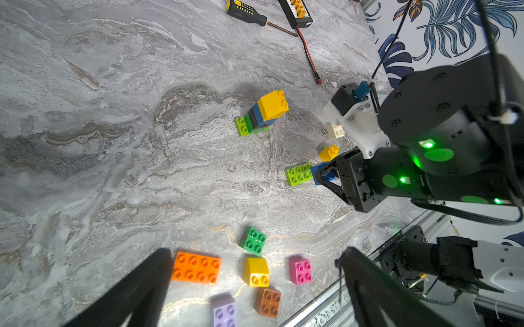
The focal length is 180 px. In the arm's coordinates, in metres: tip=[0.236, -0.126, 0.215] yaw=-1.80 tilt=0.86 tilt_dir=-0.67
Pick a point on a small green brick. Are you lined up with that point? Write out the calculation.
Small green brick: at (253, 240)
Where the gripper would land if it went straight down: (197, 229)
Offset right in the image ≈ 0.087 m
Offset up in the image ≈ -0.018 m
Image right, in the arm's axes = (cos(yaw), sin(yaw)) = (cos(-1.80), sin(-1.80)) = (-0.227, -0.974)
Image up, in the arm's axes = (-sin(yaw), cos(yaw)) = (0.974, -0.227)
Move = offset right × image right + offset up × image up = 0.087 × (-0.227, -0.974) + (-0.018) × (0.974, -0.227) = (-0.037, -0.081) m
Target = tip + move = (0.236, -0.126) + (-0.037, -0.081) = (0.199, -0.207) m
Distance to move = √((-0.037)² + (-0.081)²) = 0.089 m
Lined up (within 0.02 m)? 0.089 ≥ 0.02, so no
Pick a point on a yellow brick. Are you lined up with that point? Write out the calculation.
Yellow brick: at (273, 106)
Where the gripper would land if it went straight down: (197, 229)
Offset right in the image ≈ 0.084 m
Offset up in the image ≈ 0.167 m
Image right, in the arm's axes = (cos(yaw), sin(yaw)) = (cos(-1.80), sin(-1.80)) = (-0.227, -0.974)
Image up, in the arm's axes = (-sin(yaw), cos(yaw)) = (0.974, -0.227)
Move = offset right × image right + offset up × image up = 0.084 × (-0.227, -0.974) + 0.167 × (0.974, -0.227) = (0.144, -0.120) m
Target = tip + move = (0.236, -0.126) + (0.144, -0.120) = (0.380, -0.246) m
Distance to move = √(0.144² + (-0.120)²) = 0.187 m
Lined up (within 0.02 m)? 0.187 ≥ 0.02, so no
